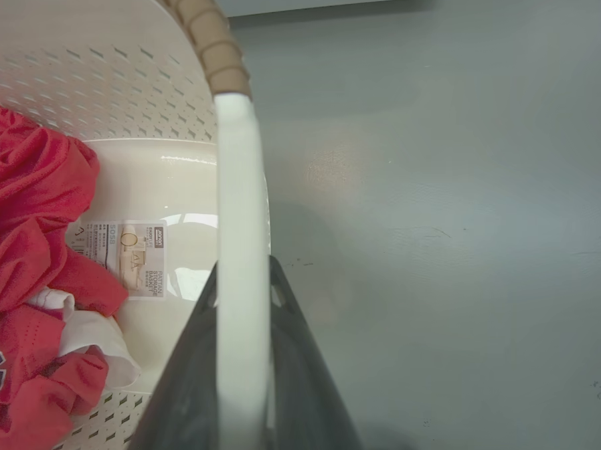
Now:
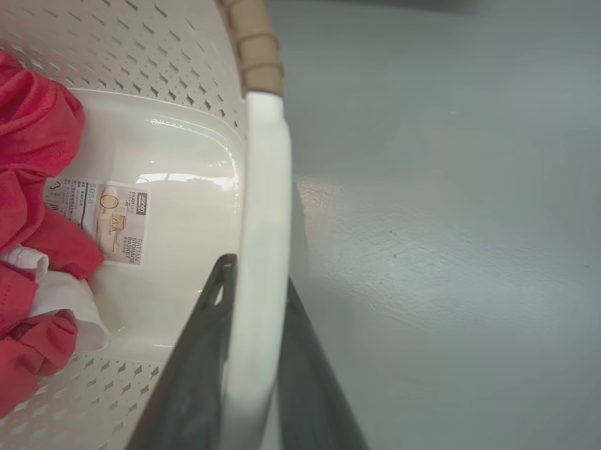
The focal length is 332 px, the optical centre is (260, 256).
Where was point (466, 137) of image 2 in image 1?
[456, 90]
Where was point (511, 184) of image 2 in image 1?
[483, 110]
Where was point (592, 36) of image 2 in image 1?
[516, 30]
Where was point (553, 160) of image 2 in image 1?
[503, 94]
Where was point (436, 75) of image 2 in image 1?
[437, 63]
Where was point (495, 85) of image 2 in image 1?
[468, 63]
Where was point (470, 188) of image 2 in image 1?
[462, 115]
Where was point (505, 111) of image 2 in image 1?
[475, 74]
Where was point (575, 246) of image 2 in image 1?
[522, 135]
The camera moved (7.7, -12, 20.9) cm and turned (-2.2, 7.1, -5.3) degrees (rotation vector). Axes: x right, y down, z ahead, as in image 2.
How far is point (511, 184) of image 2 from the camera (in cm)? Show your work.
Match in image 1: (483, 110)
Lens distortion: small
Without the rotation = (483, 110) rotated by (2.2, -7.1, 5.3) degrees = (443, 124)
Shift in x = 443 - 511 = -68 px
Pixels from centre = 443 - 260 = 183 px
Depth = (focal length * move right - pixels from centre * move ahead) / shift = (332 * 7.7 - 183 * 20.9) / (-68) = (2556.4 - 3824.7) / (-68) = -1268.3 / (-68) = 18.7 cm
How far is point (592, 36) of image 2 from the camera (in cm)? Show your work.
Match in image 1: (516, 30)
Lens distortion: too large to triangulate
Depth by eye ~ 17.6 cm
